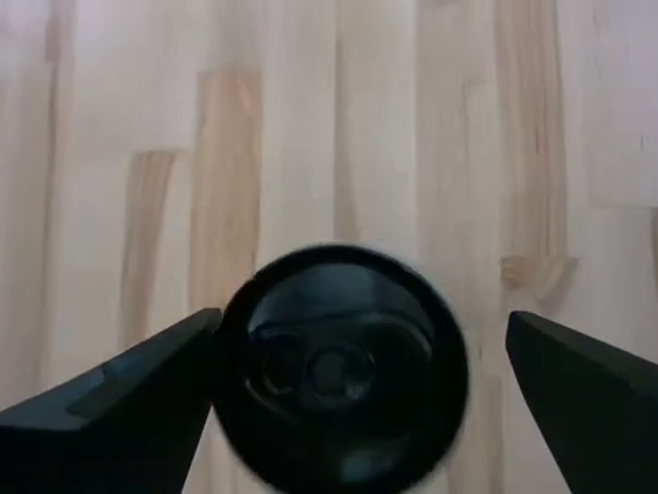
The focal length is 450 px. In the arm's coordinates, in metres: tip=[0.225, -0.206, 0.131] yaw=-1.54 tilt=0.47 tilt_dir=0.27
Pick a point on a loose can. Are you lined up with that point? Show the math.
Loose can: at (343, 371)
Spot straight below the gripper: (367, 328)
Gap right in the picture ~ -0.004 m
Gap up in the picture ~ -0.008 m
Picture right, in the arm's axes = (cos(yaw), sin(yaw)) = (cos(-1.54), sin(-1.54)) = (0.031, -1.000)
Picture up, in the arm's axes = (-sin(yaw), cos(yaw)) = (1.000, 0.031)
Move = gap right * picture right + gap up * picture up = -0.004 * (0.031, -1.000) + (-0.008) * (1.000, 0.031) = (-0.008, 0.004) m
New position = tip + move = (0.225, -0.206) + (-0.008, 0.004) = (0.217, -0.202) m
Distance to move = sqrt((-0.008)**2 + 0.004**2) = 0.009 m
Lined up (within 0.02 m)? 0.009 < 0.02, so yes
